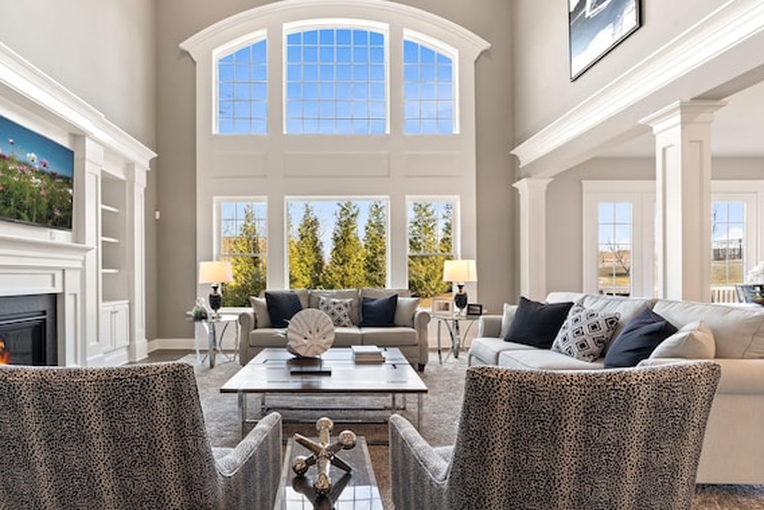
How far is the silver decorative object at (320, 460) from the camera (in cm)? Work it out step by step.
Opposite edges: (324, 417), (324, 495)
Actual size ≈ 23.2 cm
Size in the image = 495 − 417 = 78 px
Focal length ≈ 570 px
Distance from the camera = focal length × actual size / size in the image = 570 × 23.2 / 78 = 169.5 cm
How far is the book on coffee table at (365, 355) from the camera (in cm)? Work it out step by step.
Opposite edges: (352, 355), (383, 354)
Actual size ≈ 21.9 cm
Size in the image = √((383 − 352)² + (355 − 354)²) = 31 px
Distance from the camera = focal length × actual size / size in the image = 570 × 21.9 / 31 = 402.7 cm
